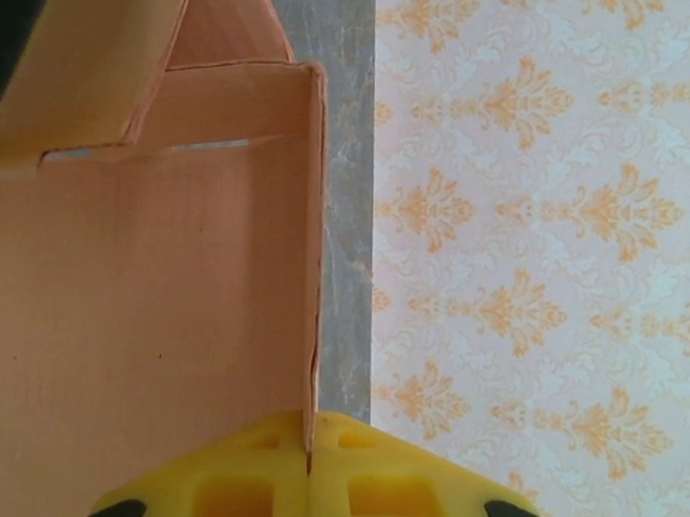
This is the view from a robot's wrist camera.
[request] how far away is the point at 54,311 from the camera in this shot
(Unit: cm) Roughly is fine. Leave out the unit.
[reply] 13
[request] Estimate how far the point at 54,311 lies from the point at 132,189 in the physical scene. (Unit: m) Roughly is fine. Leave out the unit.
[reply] 0.03
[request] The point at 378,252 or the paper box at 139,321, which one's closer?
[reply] paper box at 139,321
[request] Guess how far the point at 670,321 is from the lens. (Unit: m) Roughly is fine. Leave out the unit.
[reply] 0.35
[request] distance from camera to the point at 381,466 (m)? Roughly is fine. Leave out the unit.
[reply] 0.07
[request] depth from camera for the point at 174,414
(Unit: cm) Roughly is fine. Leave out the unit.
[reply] 12
